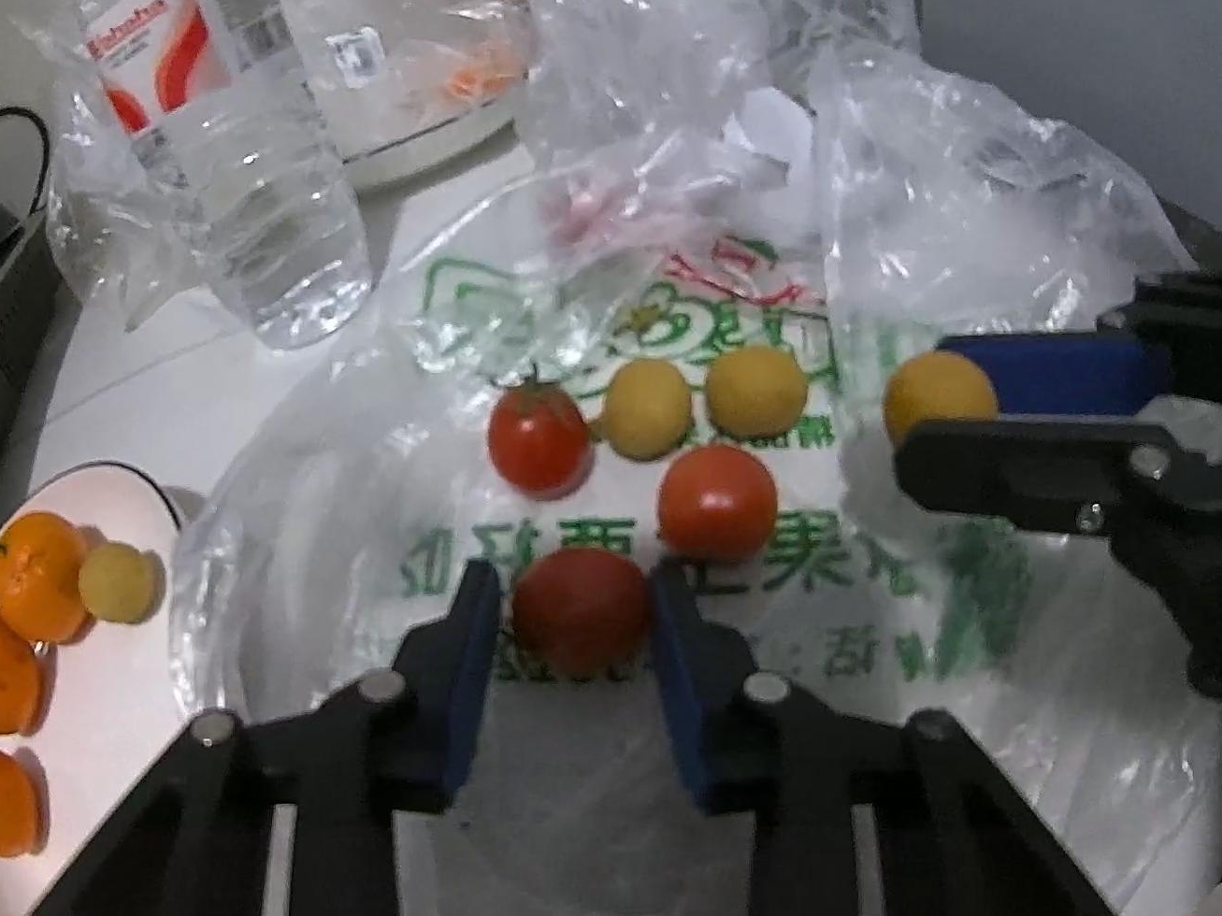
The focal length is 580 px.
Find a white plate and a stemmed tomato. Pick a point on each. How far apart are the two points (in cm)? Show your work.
White plate: at (105, 488), depth ≈ 14.5 cm
Stemmed tomato: at (538, 439), depth ≈ 13.5 cm
Gap across the image ≈ 14.9 cm
Depth gap = 14.5 - 13.5 = 1.0 cm
Distance = √(gap across the image² + depth gap²) = √(14.9² + 1.0²) = 14.9 cm
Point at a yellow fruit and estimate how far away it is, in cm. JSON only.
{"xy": [937, 396], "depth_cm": 9.2}
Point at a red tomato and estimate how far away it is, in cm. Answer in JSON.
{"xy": [581, 622], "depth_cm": 10.6}
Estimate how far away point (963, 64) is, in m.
0.354
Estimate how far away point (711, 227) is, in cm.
15.2
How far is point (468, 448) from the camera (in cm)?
15.4
